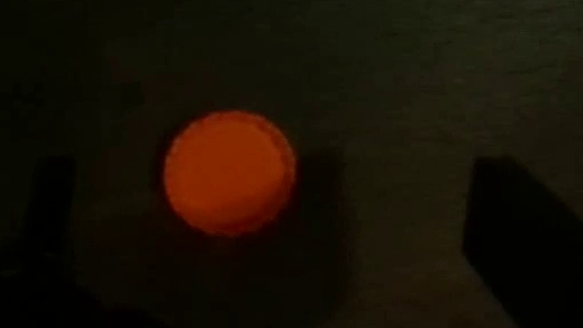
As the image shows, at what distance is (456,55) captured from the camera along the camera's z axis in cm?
21.5

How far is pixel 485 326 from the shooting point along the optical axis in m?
0.247

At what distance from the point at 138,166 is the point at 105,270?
3.1 cm

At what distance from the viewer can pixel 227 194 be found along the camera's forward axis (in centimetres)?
20.9

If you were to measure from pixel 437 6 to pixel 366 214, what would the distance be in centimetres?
5.7

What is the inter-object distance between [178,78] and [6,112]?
1.72 inches

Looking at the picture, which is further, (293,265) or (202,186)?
(293,265)

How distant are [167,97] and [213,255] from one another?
4.6 centimetres

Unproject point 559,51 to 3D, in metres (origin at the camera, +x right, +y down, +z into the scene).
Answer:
(0.064, -0.028, 0.220)

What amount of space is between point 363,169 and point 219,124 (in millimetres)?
41

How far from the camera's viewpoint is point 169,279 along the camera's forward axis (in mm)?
224

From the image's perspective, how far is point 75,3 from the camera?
0.631ft

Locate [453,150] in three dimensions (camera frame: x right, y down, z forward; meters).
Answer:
(0.040, -0.004, 0.225)

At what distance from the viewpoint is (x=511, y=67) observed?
0.720ft

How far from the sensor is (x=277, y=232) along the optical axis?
0.225 meters

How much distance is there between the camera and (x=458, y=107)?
22.1 centimetres

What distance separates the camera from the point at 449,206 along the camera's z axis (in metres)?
0.231

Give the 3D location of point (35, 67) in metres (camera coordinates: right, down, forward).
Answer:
(-0.062, -0.023, 0.196)

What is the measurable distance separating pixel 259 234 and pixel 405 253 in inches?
1.55
